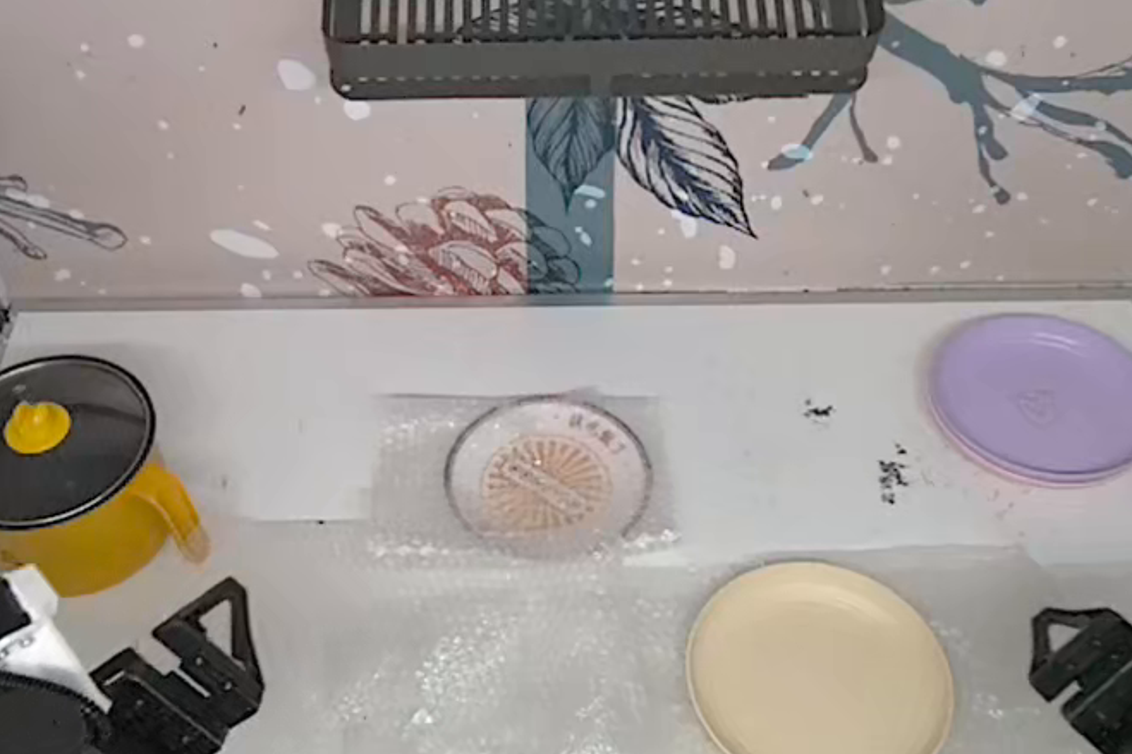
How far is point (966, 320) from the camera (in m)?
1.21
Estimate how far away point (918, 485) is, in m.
1.10
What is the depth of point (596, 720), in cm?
89.0
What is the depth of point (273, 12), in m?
1.02
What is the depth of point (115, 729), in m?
0.64
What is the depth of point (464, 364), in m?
1.18
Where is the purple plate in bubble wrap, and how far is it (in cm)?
(1036, 399), 113.9 cm
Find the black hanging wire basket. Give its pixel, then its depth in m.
(469, 16), 1.080 m
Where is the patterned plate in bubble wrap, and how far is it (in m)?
(523, 476), 1.090 m
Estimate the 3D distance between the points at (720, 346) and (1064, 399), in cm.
31.8
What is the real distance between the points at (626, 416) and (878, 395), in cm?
23.6
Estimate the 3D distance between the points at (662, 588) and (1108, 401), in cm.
46.5
